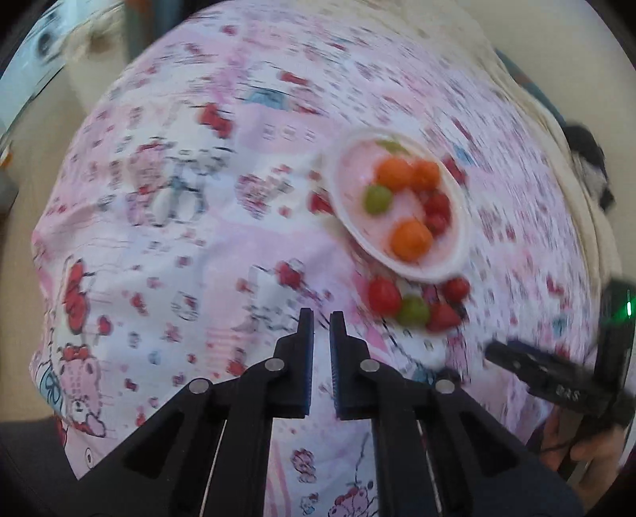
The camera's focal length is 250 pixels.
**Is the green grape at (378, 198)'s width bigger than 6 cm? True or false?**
False.

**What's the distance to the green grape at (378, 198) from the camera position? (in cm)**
23.7

